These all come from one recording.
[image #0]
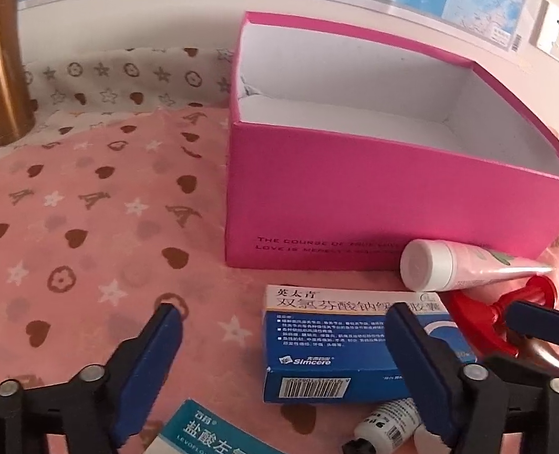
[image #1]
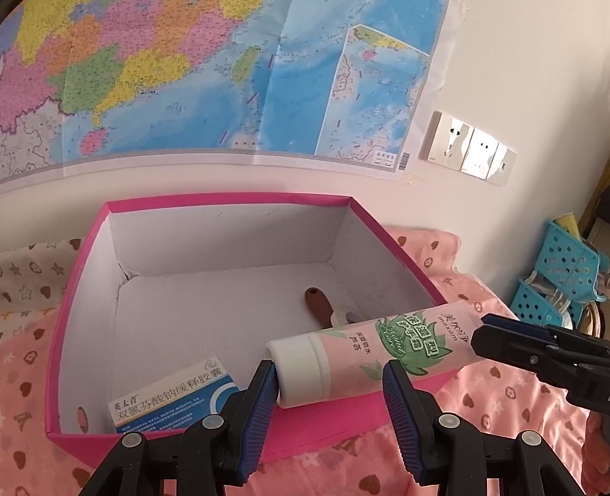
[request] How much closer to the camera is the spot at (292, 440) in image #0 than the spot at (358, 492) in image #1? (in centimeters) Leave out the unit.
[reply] 2.1
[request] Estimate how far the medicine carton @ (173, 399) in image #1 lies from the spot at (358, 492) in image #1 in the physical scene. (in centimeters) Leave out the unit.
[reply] 16.3
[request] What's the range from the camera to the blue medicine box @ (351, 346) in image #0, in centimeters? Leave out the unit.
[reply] 14.1
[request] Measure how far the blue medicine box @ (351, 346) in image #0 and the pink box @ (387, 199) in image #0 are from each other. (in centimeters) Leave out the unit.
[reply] 7.9
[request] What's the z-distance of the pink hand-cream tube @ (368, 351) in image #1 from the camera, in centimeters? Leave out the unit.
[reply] 12.1
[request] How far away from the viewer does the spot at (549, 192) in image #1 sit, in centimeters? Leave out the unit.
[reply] 56.3
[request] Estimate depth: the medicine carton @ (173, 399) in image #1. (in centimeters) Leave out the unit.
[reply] 17.8
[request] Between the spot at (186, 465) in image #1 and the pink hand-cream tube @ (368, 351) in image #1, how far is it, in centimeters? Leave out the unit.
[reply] 9.2
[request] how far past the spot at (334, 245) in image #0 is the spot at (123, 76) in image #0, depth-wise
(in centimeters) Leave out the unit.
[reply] 13.7
